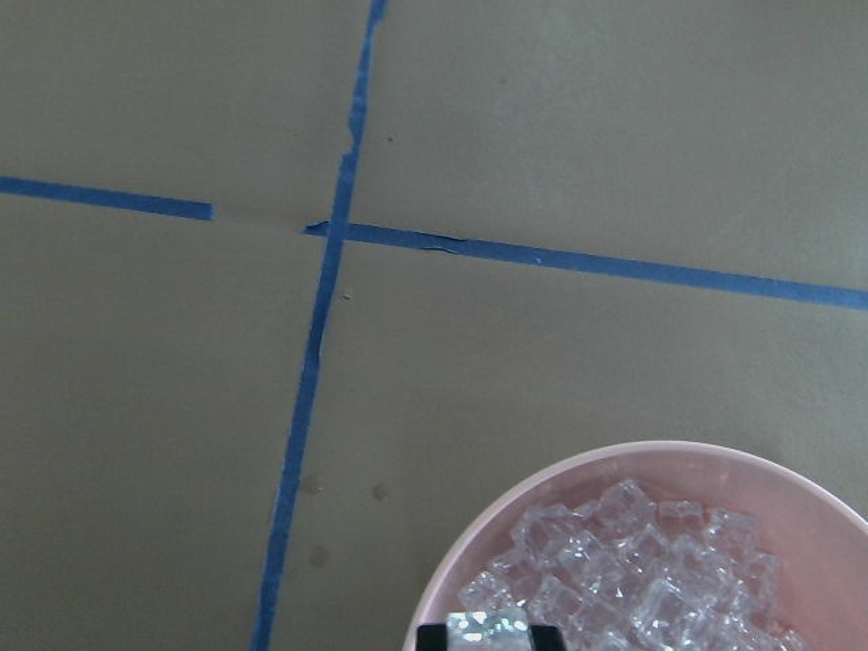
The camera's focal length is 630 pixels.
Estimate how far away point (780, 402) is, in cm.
33.3
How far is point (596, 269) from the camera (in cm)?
34.8
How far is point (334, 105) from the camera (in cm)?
37.0
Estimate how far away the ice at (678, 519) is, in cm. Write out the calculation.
Physical size ~ 2.1 cm
Endpoints: (658, 519), (703, 519)
Apparent size = 703 - 658 = 45 px
Depth = focal length * physical size / apparent size = 630 * 2.1 / 45 = 29.4 cm
